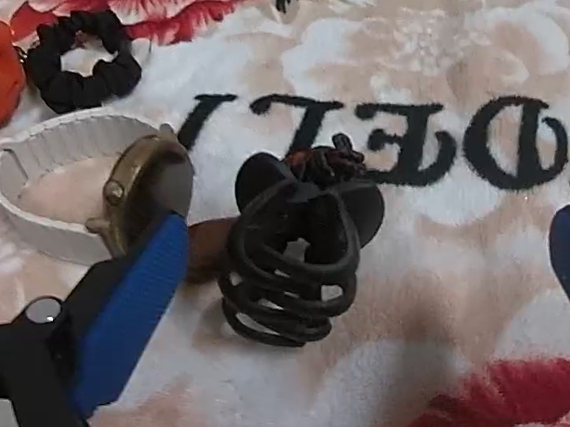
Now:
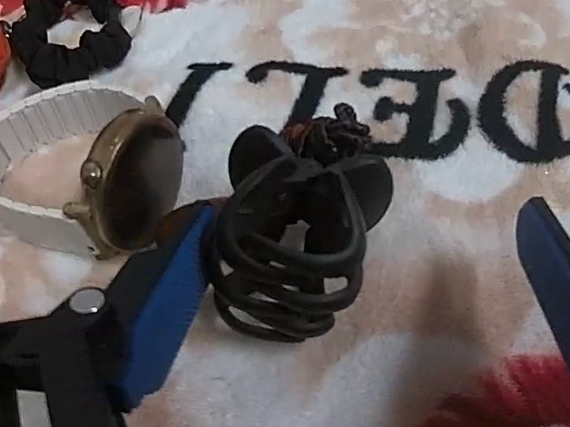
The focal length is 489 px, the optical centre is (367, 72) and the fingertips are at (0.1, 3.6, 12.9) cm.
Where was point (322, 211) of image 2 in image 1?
[321, 230]
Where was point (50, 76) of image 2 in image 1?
[65, 101]
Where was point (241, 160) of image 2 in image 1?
[247, 184]
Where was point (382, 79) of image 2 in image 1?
[375, 112]
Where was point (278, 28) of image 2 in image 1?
[279, 62]
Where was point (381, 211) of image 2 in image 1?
[373, 231]
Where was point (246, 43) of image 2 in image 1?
[249, 76]
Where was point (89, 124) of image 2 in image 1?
[105, 148]
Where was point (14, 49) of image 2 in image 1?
[29, 74]
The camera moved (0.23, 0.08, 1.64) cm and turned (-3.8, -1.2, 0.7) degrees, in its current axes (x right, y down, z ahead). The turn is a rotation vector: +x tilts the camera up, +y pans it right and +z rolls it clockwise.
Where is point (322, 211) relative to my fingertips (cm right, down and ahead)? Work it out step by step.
In image 1: (321, 230)
Lens distortion: too large to triangulate
Depth ≈ 11.5 cm
Right of the camera = (x − centre x) × depth / focal length = (322 − 367) × 11.5 / 489 = -1.1 cm
Down from the camera = (y − centre y) × depth / focal length = (211 − 72) × 11.5 / 489 = 3.3 cm
Offset = (right, down, depth) − fingertips = (-1.1, 3.3, 11.5) − (0.1, 3.6, 12.9) = (-1.2, -0.3, -1.4) cm
Would the fingertips close on that exact spot? yes
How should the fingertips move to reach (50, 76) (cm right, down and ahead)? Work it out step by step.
In image 1: (65, 101)
Lens distortion: too large to triangulate
Depth ≈ 17.0 cm
Right of the camera ≈ -13.0 cm
Down from the camera ≈ 0.1 cm
Offset = (right, down, depth) − fingertips = (-13.0, 0.1, 17.0) − (0.1, 3.6, 12.9) = (-13.1, -3.5, 4.1) cm
Would the fingertips close on that exact spot? no
